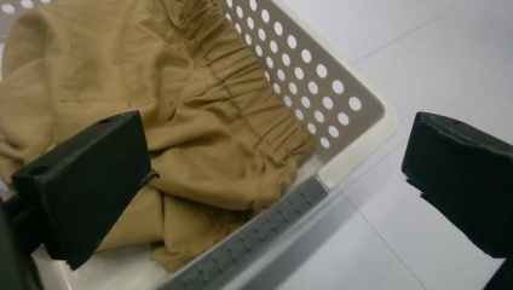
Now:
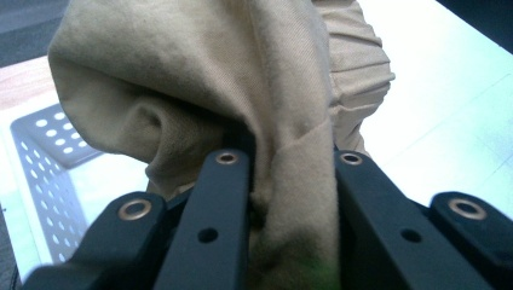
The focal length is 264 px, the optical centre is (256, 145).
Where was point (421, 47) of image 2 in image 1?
out of view
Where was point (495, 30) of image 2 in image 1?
out of view
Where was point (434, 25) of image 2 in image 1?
out of view
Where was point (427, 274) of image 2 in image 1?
on the gripper
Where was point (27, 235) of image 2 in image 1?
out of view
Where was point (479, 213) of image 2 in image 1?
on the gripper
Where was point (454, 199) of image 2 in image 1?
on the gripper
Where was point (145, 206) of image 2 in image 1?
on the gripper
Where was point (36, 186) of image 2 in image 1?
out of view
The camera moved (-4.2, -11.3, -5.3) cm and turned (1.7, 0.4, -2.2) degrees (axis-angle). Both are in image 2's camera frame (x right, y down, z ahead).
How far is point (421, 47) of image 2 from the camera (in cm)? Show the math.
Match in image 1: out of view, so can't triangulate
Depth: about 47.2 cm
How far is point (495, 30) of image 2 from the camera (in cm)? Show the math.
Match in image 1: out of view, so can't triangulate
Depth: about 52.6 cm
